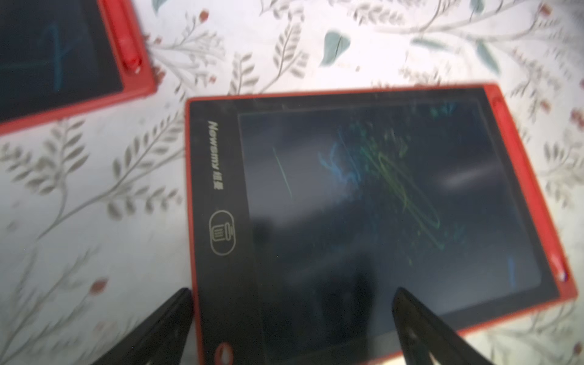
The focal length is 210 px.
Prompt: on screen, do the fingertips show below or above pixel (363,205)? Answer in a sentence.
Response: The fingertips appear below pixel (363,205) in the picture.

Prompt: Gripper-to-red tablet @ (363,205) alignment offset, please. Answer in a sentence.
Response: In the wrist camera view, aligning the jaws with the red tablet @ (363,205) takes a move of 42 mm to the right and 22 mm up.

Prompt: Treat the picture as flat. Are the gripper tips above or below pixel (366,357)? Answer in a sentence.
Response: The gripper tips appear above pixel (366,357) in the picture.

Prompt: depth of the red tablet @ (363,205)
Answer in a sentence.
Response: As far as I can tell, the red tablet @ (363,205) is 120 mm from the camera.

